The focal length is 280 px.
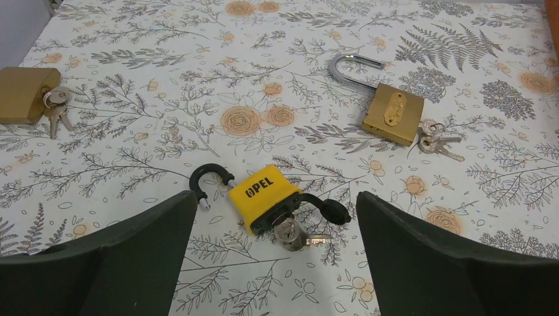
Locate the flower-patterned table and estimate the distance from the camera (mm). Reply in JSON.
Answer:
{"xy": [164, 72], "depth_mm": 314}

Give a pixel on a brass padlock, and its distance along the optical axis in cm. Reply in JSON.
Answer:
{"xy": [393, 116], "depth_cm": 27.4}

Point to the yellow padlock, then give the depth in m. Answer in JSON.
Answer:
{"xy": [258, 192], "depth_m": 0.213}

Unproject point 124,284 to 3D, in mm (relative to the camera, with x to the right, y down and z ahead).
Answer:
(-46, 36, 82)

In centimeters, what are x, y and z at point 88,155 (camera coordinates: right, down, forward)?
(-17.3, -0.5, 25.2)

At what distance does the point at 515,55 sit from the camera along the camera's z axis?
0.368 meters

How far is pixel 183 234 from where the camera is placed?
0.428ft

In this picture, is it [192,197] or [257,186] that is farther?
[257,186]

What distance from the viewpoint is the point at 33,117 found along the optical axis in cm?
26.2

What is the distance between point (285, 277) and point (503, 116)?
0.964 feet

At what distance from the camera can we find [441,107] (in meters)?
0.309

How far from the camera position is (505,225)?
0.781 ft

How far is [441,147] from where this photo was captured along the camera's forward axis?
278 millimetres

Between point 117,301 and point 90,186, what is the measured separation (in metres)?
0.195

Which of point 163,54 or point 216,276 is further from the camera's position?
point 163,54

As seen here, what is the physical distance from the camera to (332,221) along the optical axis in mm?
216

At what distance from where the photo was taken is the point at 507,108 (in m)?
0.314

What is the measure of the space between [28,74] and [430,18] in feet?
1.639

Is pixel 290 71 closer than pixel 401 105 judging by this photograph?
No

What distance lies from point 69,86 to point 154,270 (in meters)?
0.289
